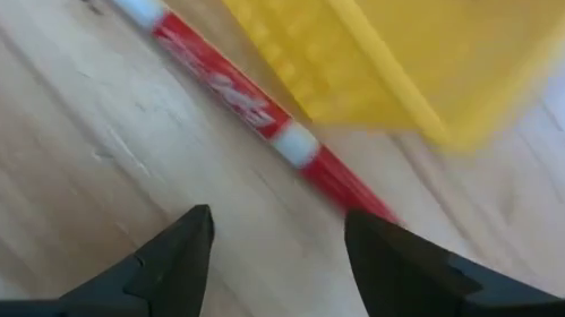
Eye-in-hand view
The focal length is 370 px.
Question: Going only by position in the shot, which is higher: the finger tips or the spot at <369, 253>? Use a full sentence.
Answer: In the shot, the finger tips appear higher than the spot at <369, 253>.

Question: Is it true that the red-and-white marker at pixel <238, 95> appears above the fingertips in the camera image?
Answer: Yes.

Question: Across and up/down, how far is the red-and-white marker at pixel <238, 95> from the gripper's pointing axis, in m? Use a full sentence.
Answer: The alignment correction needed for the red-and-white marker at pixel <238, 95> in the gripper frame is 0.011 m to the left and 0.034 m up.

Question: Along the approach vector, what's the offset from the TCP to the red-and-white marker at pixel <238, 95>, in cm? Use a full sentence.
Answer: The along-axis distance from the fingertips to the red-and-white marker at pixel <238, 95> works out to 1.2 cm.

